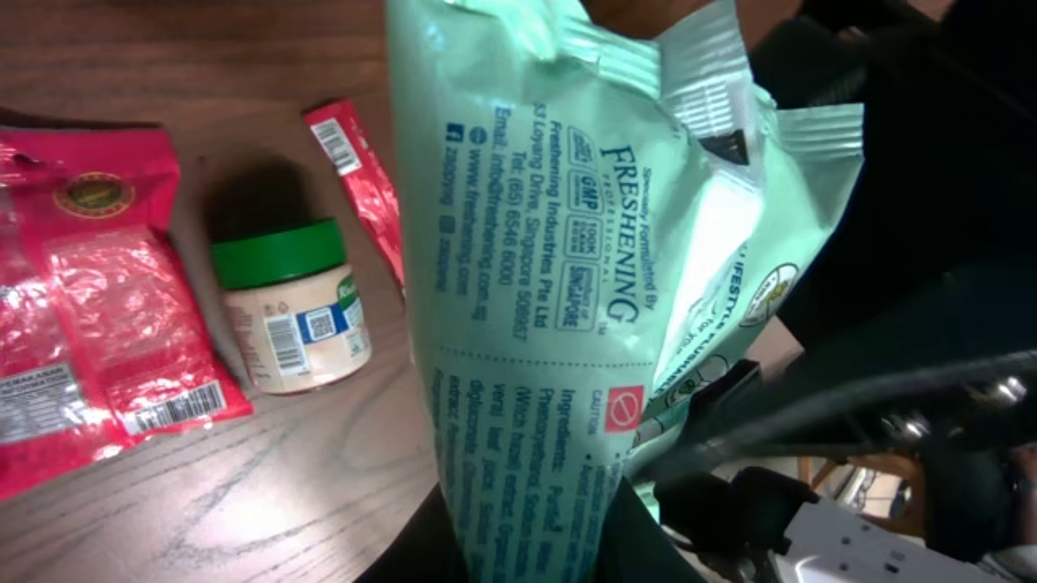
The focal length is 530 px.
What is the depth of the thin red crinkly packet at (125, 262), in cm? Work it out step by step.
Actual size ≈ 15.7 cm
Edges: (125, 131), (125, 447)
Size in the image = 447 - 131 = 316 px
Distance from the camera = focal length × actual size / size in the image = 530 × 15.7 / 316 = 26.3 cm
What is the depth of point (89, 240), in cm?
23.4
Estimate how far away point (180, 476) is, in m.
0.30
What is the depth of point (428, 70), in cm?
6.6
